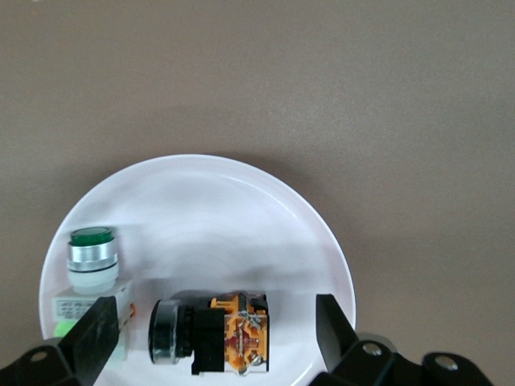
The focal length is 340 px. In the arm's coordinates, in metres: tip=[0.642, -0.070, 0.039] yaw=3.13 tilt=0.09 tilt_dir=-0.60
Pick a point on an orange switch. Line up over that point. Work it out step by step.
Orange switch: at (215, 335)
Spot straight below the gripper: (225, 269)
Error right in the picture ≈ -0.004 m
Error up in the picture ≈ -0.029 m
Picture right, in the arm's axes = (cos(yaw), sin(yaw)) = (cos(3.13), sin(3.13)) = (-1.000, 0.012)
Picture up, in the arm's axes = (-sin(yaw), cos(yaw)) = (-0.012, -1.000)
Move = error right · picture right + error up · picture up = -0.004 · (-1.000, 0.012) + (-0.029) · (-0.012, -1.000) = (0.004, 0.029) m
Goal = tip + move = (0.642, -0.070) + (0.004, 0.029) = (0.646, -0.041) m
Distance to move = √(0.004² + 0.029²) = 0.029 m
Lined up before the move (within 0.02 m)? 0.029 ≥ 0.02, so no
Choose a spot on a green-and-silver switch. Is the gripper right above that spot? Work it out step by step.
Green-and-silver switch: at (91, 260)
Spot straight below the gripper: (225, 269)
Error right in the picture ≈ -0.074 m
Error up in the picture ≈ 0.012 m
Picture right, in the arm's axes = (cos(yaw), sin(yaw)) = (cos(3.13), sin(3.13)) = (-1.000, 0.012)
Picture up, in the arm's axes = (-sin(yaw), cos(yaw)) = (-0.012, -1.000)
Move = error right · picture right + error up · picture up = -0.074 · (-1.000, 0.012) + 0.012 · (-0.012, -1.000) = (0.074, -0.013) m
Goal = tip + move = (0.642, -0.070) + (0.074, -0.013) = (0.716, -0.083) m
Distance to move = √(0.074² + (-0.013)²) = 0.075 m
Lined up (within 0.02 m)? 0.075 ≥ 0.02, so no
